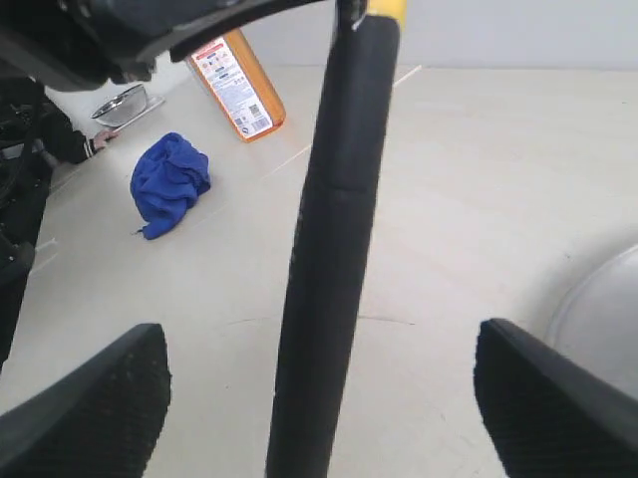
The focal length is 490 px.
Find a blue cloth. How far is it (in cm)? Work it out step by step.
Position in the image: (170, 183)
Endpoints: (139, 213), (196, 148)
Size in the image = √((196 − 139)² + (213 − 148)²) = 86 px
Physical size ≈ 14.1 cm
Distance = focal length × physical size ÷ size in the image = 490 × 14.1 ÷ 86 = 80.3 cm
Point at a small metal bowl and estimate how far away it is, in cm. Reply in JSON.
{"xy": [123, 105], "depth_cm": 179.9}
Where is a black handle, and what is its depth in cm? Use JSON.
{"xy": [329, 259], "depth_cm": 11.3}
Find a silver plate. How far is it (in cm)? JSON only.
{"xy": [603, 319], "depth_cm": 27.3}
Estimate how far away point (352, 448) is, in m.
0.293
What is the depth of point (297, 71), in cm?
113.7
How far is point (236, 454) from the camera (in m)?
0.330
